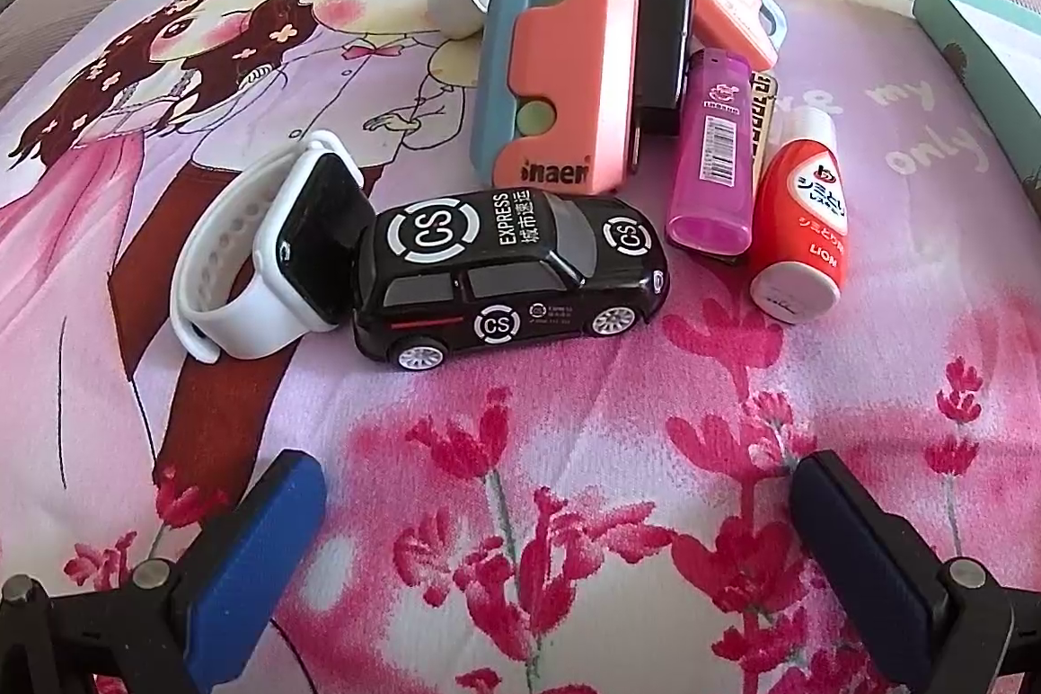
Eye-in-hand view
> What's the actual width across the black toy car (centimeters)? Number only.
3.3
> If I drew a straight line from the red-and-white bottle at pixel [798, 218] to the purple lighter at pixel [709, 214], how long would it be (centimeters)? Number only.
2.6
> Please tell me the depth of the red-and-white bottle as seen from the camera. I need it in centimeters. Number only.
12.3
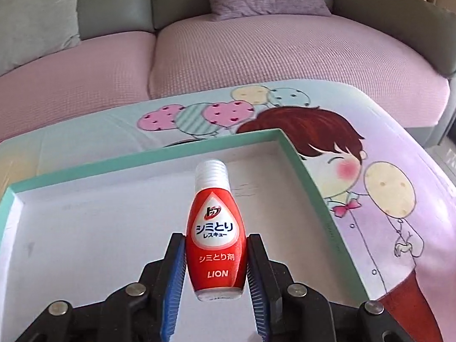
> What's the actual width across the bottle (centimeters)? Number only.
2.5
> If I drew a straight line from the tray at pixel [75, 234] to the bottle at pixel [216, 232], how long would it be (centimeters)? Number only.
16.2
> Please tell me the depth of the tray as seen from the camera. I need it in centimeters. Number only.
20.7
